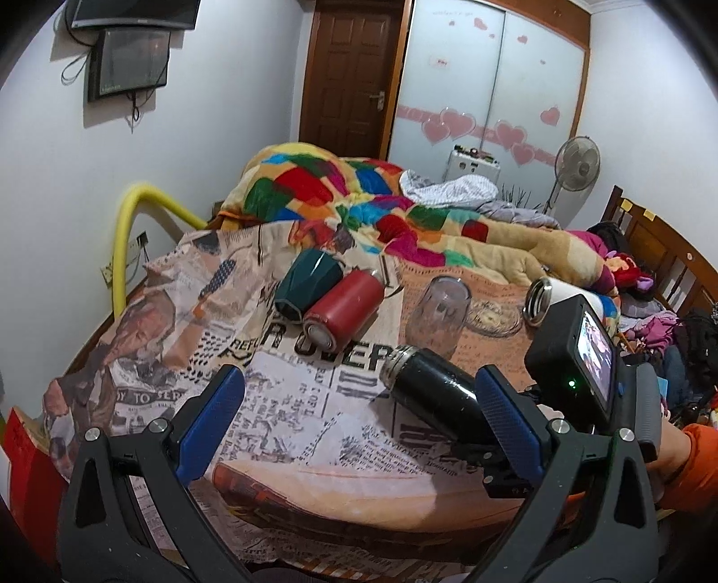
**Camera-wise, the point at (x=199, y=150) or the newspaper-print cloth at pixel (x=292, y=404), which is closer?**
the newspaper-print cloth at pixel (x=292, y=404)

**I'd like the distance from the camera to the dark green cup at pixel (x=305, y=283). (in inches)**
13.1 inches

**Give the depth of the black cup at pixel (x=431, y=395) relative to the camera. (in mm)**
220 millimeters

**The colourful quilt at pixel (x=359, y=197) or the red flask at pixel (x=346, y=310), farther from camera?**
the colourful quilt

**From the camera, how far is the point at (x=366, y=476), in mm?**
217 millimeters

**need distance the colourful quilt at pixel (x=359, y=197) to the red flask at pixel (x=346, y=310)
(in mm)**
694 millimeters

